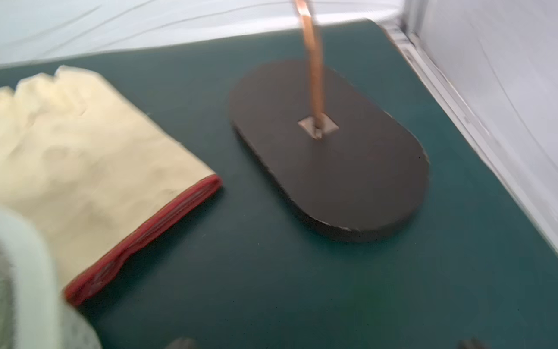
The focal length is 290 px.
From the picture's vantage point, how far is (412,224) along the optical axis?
21.8 cm

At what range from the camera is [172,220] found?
0.241 metres

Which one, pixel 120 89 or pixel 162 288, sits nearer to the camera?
pixel 162 288

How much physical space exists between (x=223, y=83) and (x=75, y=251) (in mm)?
230

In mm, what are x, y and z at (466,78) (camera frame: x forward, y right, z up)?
(329, 228, 108)

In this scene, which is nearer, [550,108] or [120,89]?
[550,108]

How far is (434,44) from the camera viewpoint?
15.17 inches

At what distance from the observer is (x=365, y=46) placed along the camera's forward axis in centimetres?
39.9

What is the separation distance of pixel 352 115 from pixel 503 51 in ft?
0.564

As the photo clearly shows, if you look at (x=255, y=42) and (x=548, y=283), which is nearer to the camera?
(x=548, y=283)

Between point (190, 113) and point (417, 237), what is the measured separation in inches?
10.27

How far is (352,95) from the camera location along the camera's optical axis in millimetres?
304

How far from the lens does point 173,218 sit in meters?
0.241

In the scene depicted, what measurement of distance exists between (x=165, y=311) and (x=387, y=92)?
0.297m

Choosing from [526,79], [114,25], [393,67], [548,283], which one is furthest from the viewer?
[114,25]

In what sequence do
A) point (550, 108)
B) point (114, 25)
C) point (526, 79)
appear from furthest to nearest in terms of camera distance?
point (114, 25), point (526, 79), point (550, 108)

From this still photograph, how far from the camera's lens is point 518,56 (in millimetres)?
259

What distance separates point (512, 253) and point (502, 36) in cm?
21.3

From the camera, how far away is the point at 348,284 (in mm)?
196

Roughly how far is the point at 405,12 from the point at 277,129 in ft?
0.993

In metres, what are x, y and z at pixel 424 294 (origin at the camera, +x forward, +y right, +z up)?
(0.185, 0.101, -0.078)

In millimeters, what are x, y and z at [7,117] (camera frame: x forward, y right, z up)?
(321, -255, 49)

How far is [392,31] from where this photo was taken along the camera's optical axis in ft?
1.450
